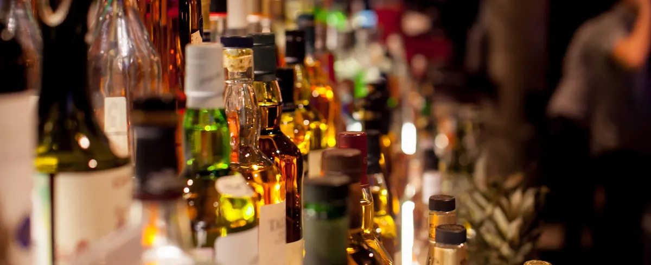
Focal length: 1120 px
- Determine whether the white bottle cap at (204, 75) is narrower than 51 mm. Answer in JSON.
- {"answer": true}
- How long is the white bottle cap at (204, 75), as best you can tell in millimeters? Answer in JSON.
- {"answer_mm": 54}
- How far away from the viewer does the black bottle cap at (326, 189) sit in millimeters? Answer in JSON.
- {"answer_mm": 868}
